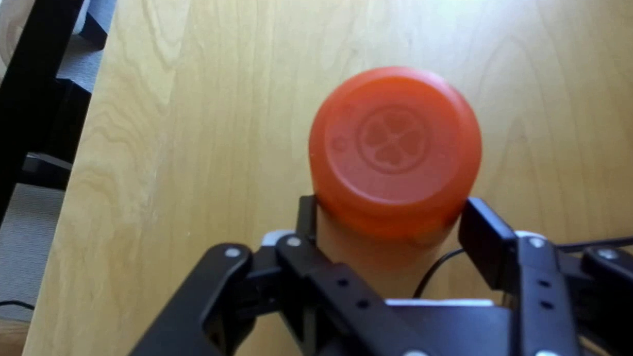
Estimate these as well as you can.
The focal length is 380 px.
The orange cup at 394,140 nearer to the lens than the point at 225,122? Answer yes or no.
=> Yes.
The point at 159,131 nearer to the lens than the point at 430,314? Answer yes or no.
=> No.
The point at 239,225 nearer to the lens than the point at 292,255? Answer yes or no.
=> No.
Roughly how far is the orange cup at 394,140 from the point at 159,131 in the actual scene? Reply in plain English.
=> Straight-line distance, the orange cup at 394,140 to the point at 159,131: 19.2 cm.
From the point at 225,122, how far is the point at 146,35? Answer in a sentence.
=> A straight line from the point at 225,122 to the point at 146,35 would be 10.2 cm long.
